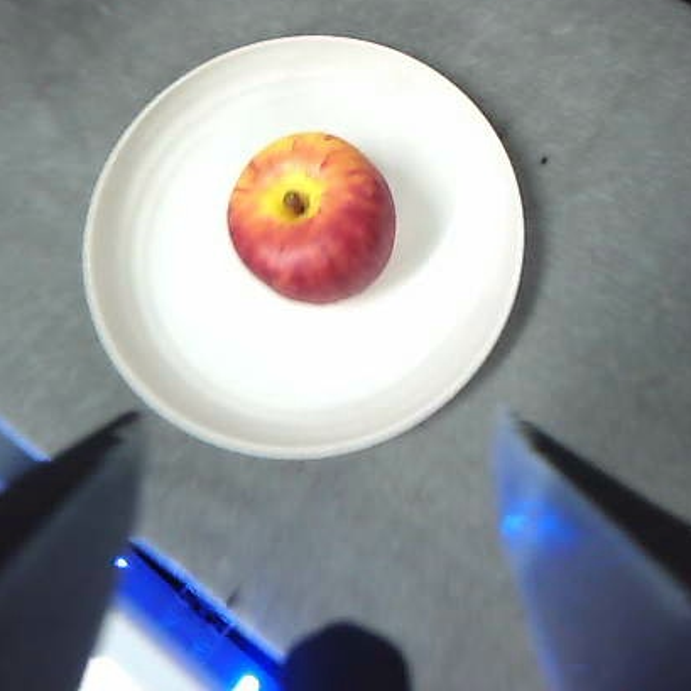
Euclidean distance to the plate at x=266, y=374 from fingertips = 21.8 cm
the apple at x=311, y=213 separation from fingertips = 18.0 cm
